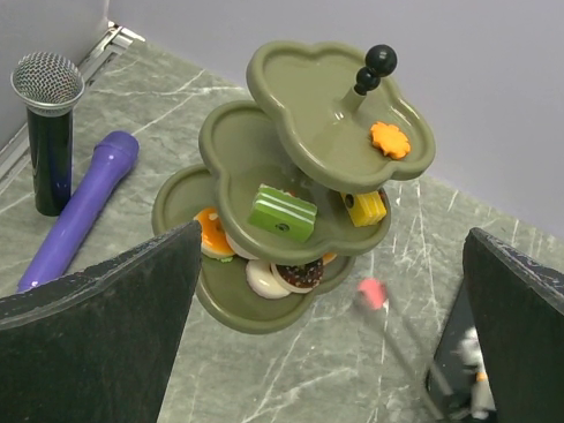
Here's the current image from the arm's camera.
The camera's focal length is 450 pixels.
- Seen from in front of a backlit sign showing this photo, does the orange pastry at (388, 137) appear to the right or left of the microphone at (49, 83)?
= right
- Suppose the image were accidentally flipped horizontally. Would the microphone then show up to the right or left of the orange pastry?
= right
